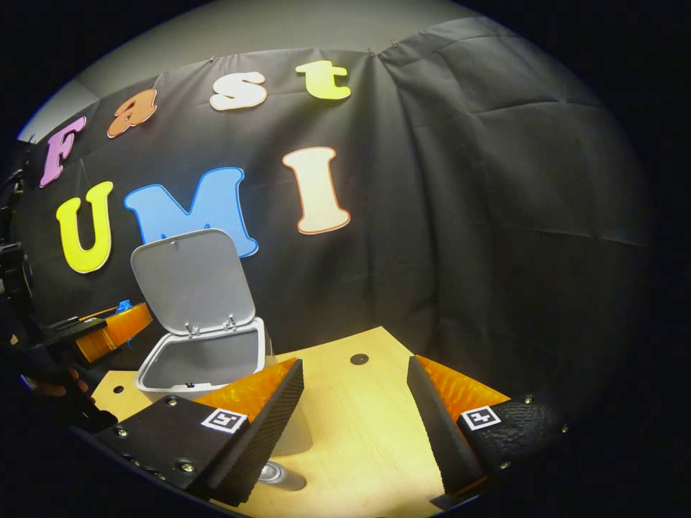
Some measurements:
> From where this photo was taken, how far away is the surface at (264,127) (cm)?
57cm
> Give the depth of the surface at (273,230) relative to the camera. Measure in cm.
65cm
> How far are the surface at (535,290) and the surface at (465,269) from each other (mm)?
259mm
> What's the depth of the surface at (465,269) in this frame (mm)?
703mm
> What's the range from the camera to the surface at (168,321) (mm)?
328mm
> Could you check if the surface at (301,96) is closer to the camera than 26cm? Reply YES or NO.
NO
